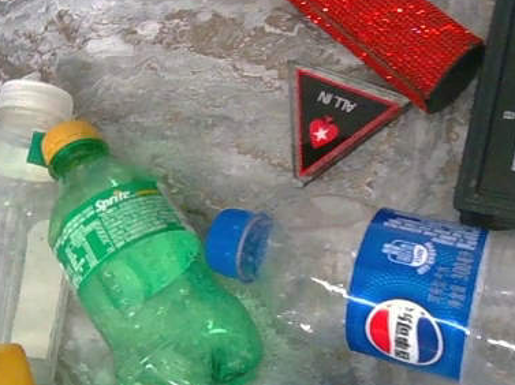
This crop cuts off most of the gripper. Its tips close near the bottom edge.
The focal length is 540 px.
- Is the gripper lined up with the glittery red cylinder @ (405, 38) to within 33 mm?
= no
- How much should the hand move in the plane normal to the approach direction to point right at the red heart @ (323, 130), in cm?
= right by 1.6, down by 2.5
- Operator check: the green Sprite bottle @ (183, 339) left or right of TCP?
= left
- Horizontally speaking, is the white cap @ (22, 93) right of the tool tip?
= no
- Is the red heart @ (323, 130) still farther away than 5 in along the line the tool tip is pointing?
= yes
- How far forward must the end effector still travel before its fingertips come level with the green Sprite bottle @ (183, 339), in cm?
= 9.0
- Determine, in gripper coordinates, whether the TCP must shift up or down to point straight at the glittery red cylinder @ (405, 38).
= up
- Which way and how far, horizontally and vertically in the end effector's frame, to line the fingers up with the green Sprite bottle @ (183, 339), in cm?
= left by 4.2, down by 7.8
